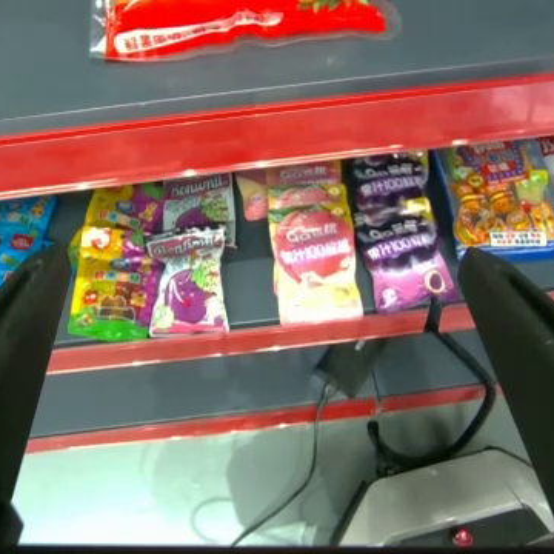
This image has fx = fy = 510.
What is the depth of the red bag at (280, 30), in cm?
32.4
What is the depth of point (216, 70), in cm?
31.1
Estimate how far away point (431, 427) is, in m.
1.098
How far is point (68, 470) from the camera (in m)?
1.092
